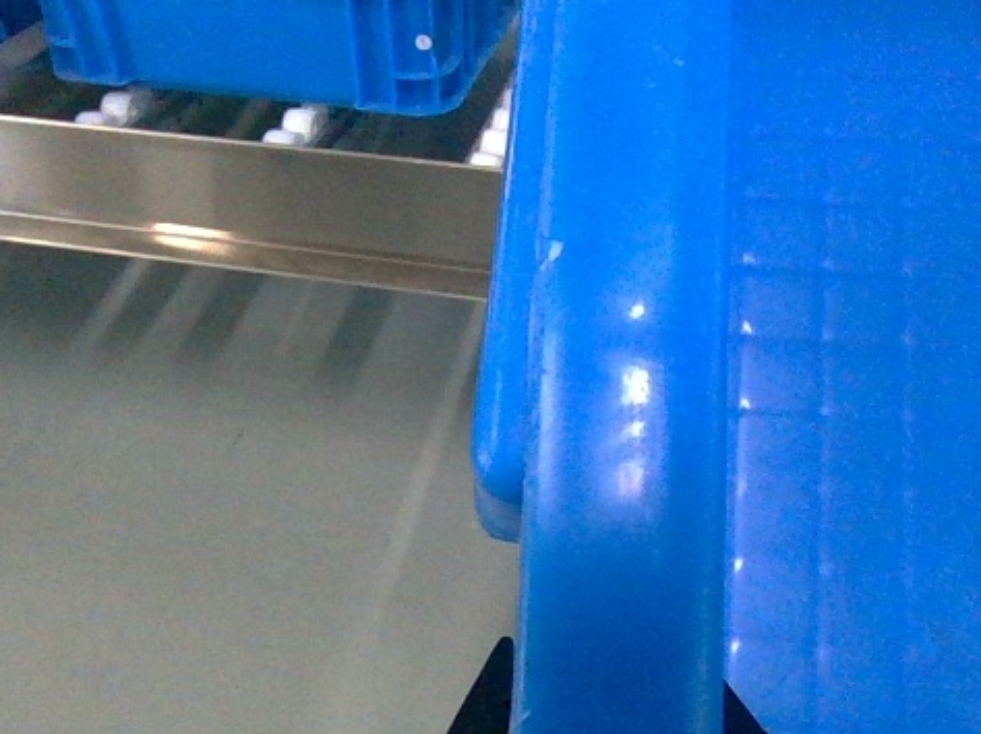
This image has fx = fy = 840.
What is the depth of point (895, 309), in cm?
23.2
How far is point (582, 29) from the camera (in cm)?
7.7
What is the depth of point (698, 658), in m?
0.065
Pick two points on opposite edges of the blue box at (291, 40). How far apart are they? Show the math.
True span ≈ 34.9 cm
Edges: (50, 40), (497, 40)
Span in the image = 497 - 50 = 447 px
